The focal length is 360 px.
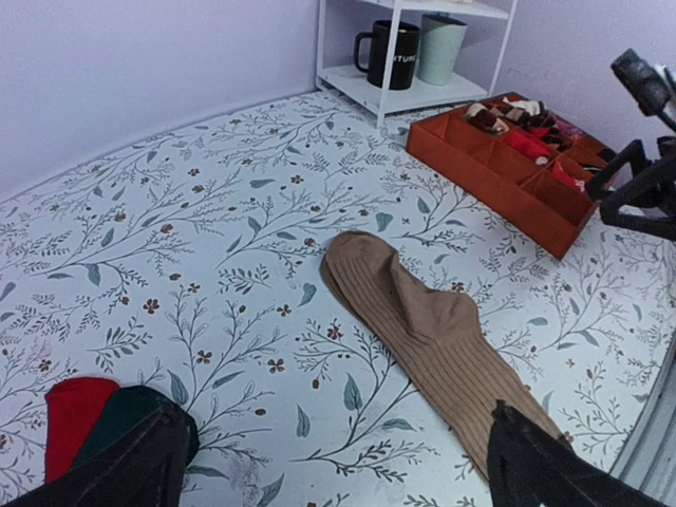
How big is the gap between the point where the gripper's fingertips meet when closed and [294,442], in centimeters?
17.6

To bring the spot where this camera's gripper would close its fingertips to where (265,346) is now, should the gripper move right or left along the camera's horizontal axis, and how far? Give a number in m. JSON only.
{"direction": "left", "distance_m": 0.059}

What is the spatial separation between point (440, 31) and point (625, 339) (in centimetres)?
55.9

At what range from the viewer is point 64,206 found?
400 millimetres

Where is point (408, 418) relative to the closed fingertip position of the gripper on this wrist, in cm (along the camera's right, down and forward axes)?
(5.7, 8.1, 16.3)

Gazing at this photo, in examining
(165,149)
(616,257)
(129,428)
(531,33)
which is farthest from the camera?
(531,33)

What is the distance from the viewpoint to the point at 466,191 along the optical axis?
0.457m

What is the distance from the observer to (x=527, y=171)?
0.448m

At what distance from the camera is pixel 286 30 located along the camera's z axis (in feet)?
1.829

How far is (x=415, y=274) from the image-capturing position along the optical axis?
1.173 ft

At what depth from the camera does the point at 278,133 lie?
0.529m

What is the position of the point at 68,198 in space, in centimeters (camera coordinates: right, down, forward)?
(-37.7, -7.2, 41.1)

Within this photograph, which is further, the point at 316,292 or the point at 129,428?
the point at 316,292

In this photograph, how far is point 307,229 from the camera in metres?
0.391

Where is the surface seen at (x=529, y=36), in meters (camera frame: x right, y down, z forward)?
(0.400, -0.435, 0.576)

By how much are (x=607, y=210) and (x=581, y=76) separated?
0.530 m

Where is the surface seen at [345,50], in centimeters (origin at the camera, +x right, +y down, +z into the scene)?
(2.3, -39.6, 64.5)

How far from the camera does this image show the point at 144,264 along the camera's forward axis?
34.3 cm

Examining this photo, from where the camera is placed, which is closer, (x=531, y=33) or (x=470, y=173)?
(x=470, y=173)

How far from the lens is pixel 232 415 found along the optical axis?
0.251 meters

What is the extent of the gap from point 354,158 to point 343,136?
6.3 centimetres

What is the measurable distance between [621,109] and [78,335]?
34.40 inches

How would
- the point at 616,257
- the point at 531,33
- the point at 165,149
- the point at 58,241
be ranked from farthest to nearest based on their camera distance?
the point at 531,33 > the point at 165,149 > the point at 616,257 > the point at 58,241

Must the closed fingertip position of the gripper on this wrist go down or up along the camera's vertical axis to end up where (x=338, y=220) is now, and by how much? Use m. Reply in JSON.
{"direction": "up", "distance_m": 0.084}

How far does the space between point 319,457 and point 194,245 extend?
0.248m

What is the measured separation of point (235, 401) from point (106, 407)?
10.7 cm

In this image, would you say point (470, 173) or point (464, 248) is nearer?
point (464, 248)
